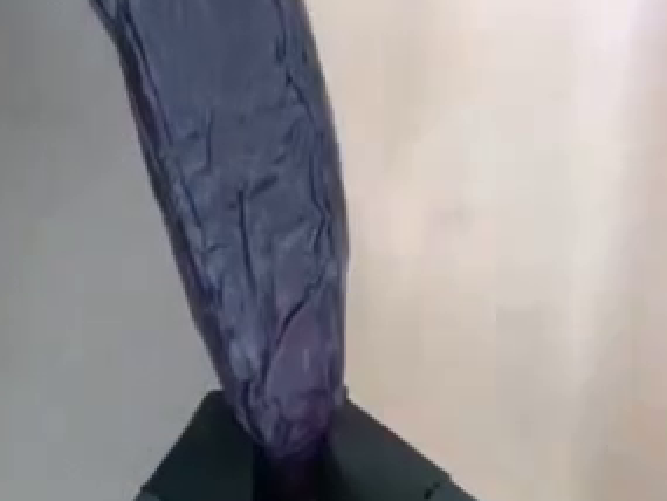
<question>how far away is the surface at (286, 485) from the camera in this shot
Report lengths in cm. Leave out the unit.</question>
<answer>8.2</answer>
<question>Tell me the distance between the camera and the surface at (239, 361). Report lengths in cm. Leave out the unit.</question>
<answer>8.2</answer>
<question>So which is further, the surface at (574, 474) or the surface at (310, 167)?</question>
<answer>surface at (574, 474)</answer>
